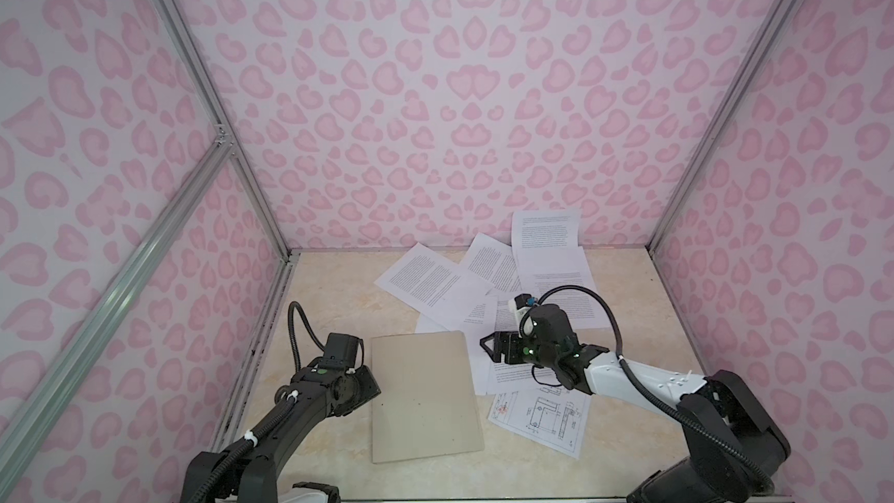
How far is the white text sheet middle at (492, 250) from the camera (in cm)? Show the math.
Real span ≈ 14.0 cm
Endpoints: (471, 245), (514, 254)
Span in pixels = √((514 − 471)² + (254 − 245)²) = 44 px
Focal length ≈ 390 px
Depth = focal length × real span / span in pixels = 390 × 14.0 / 44 = 124.1 cm
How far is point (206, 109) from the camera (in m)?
0.881
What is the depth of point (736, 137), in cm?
91.4
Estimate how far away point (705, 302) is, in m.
1.035
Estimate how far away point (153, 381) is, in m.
0.752
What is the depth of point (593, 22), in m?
0.800
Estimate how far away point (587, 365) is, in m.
0.637
